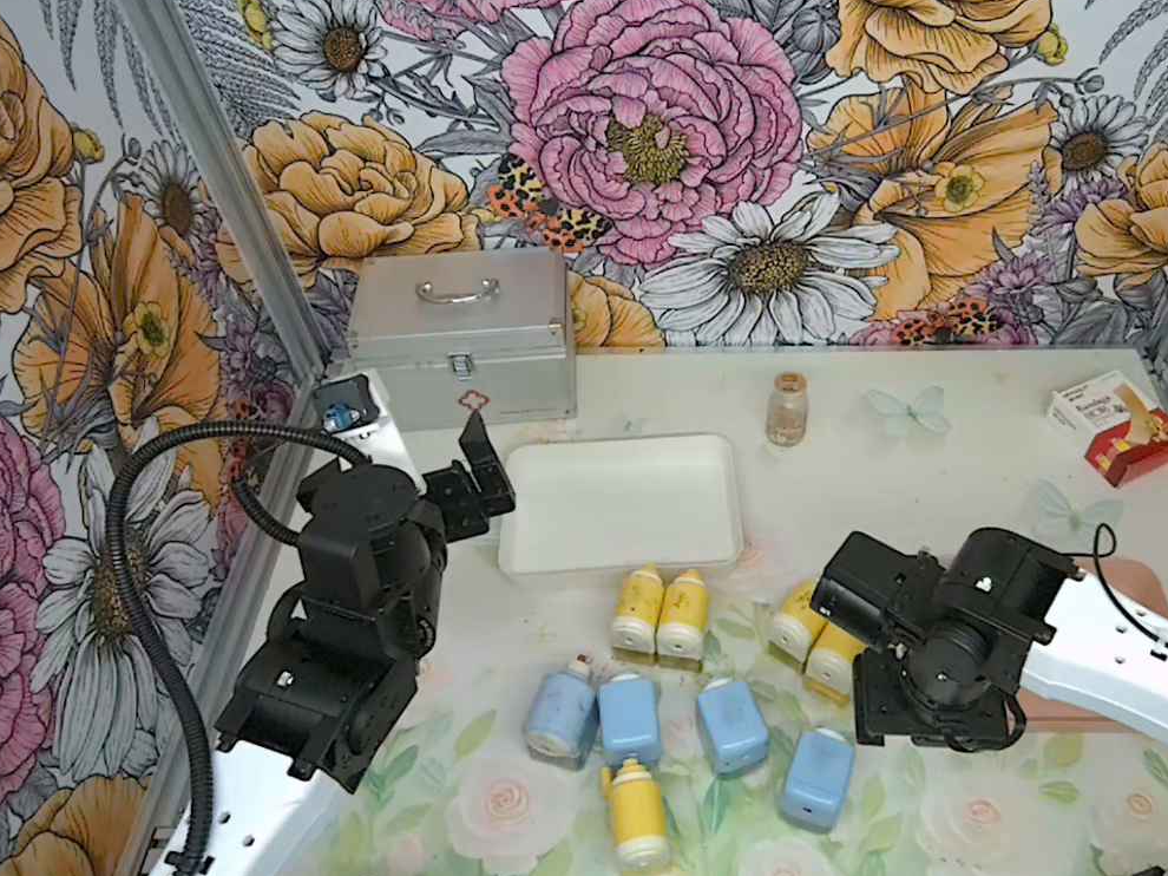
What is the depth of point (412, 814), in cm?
85.0
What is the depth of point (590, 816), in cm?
84.9
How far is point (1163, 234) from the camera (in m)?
1.138
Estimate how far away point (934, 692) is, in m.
0.596
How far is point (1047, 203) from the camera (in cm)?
109.9
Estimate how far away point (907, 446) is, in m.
1.153
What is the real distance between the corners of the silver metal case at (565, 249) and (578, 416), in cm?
21.3
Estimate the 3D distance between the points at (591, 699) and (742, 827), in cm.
18.5
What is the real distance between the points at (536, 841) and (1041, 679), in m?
0.540
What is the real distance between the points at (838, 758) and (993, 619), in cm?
36.7
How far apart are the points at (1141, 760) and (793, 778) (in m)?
0.361
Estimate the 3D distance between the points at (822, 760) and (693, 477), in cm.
39.6
